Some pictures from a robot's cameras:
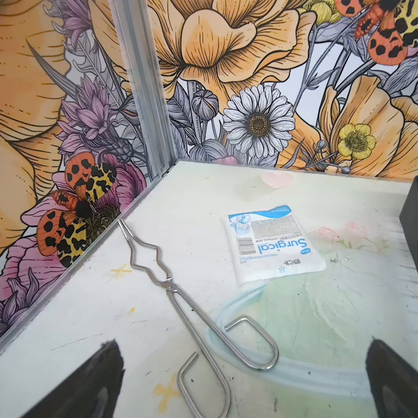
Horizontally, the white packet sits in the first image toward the right.
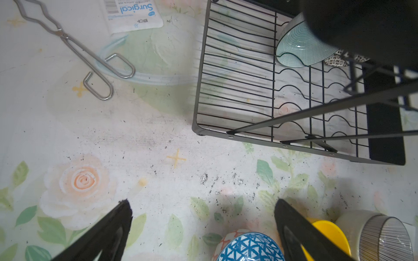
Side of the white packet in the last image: left.
